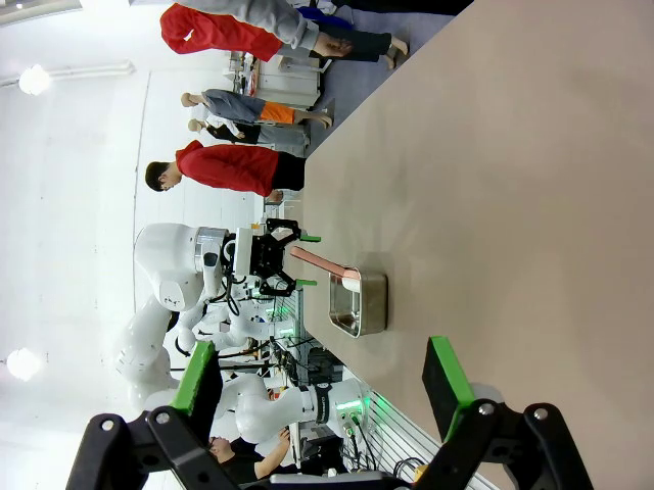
### Distance, point (458, 260) to point (94, 280)? Use cm. Digits only.
459

### Distance, point (243, 219) to point (327, 237)? Use cm. Digits only.
389

### Distance, point (329, 87) to point (298, 69)? Use cm. Digits only.
40

### Let me know the depth of point (51, 354). Use cm. Digits only.
362

